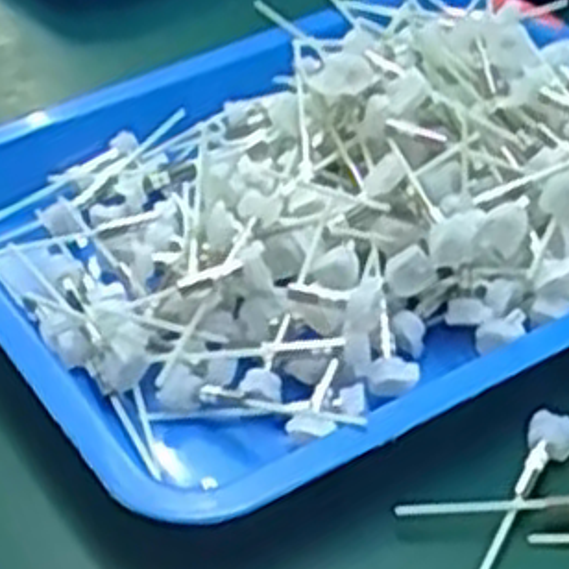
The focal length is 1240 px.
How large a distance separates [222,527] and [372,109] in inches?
7.63

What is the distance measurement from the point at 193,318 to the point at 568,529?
0.526 feet

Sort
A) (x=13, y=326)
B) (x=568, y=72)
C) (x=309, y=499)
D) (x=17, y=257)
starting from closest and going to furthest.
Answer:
(x=309, y=499), (x=13, y=326), (x=17, y=257), (x=568, y=72)

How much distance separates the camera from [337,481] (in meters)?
0.446

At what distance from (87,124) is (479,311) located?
21.8cm

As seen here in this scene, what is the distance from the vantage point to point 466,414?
18.49 inches

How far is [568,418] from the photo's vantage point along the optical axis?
0.449 m

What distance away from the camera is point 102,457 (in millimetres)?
420

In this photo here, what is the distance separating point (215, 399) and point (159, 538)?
0.062 metres

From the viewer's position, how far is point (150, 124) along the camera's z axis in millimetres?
606

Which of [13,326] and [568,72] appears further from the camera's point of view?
[568,72]

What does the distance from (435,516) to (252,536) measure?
2.53 inches

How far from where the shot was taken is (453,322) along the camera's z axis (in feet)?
1.637

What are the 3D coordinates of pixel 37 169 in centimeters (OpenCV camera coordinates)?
(-11.6, -5.4, 58.2)

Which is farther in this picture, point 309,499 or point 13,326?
point 13,326

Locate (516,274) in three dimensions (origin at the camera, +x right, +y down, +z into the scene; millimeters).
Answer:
(93, -4, 505)

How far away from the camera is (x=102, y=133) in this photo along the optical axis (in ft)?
1.965

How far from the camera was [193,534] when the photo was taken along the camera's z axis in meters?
0.430

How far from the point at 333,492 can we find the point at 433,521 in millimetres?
39

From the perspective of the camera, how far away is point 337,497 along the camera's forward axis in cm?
44.0

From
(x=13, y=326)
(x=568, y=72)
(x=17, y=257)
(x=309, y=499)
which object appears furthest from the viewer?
(x=568, y=72)

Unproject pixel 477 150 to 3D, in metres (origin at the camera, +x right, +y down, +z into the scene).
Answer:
(0.080, -0.055, 0.523)
